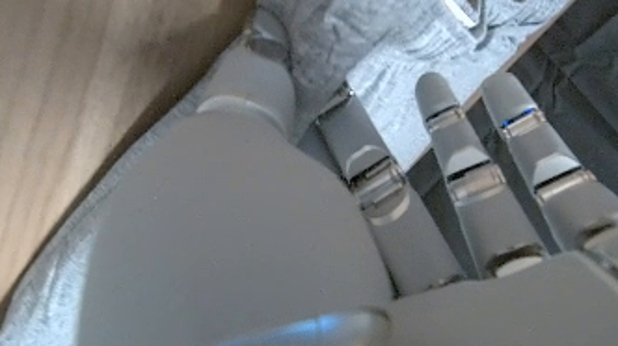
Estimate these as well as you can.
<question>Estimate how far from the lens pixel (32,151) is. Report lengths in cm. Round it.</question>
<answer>About 13 cm.</answer>
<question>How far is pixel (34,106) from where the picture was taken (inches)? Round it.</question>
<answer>About 5 in.</answer>
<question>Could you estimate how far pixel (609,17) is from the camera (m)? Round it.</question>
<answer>About 0.53 m.</answer>
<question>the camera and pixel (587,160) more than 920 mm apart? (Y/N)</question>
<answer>N.</answer>
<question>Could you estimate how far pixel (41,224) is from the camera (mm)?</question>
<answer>About 164 mm.</answer>
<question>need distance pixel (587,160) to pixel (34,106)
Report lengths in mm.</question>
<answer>About 641 mm.</answer>
